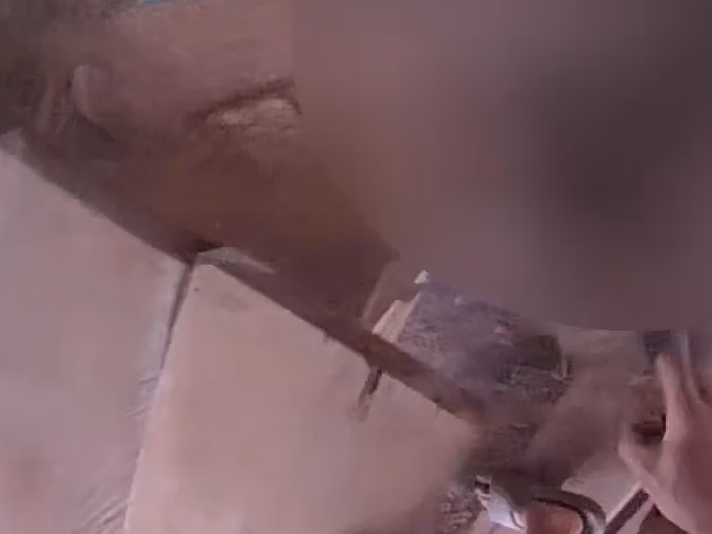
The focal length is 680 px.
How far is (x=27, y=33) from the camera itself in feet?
2.180

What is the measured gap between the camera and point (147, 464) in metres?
0.661

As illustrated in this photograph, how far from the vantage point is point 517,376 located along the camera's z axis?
137.8 cm

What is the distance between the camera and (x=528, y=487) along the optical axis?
48.46 inches

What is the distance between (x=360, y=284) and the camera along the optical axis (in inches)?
21.42

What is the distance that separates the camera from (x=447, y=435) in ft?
1.745

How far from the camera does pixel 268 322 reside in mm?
559
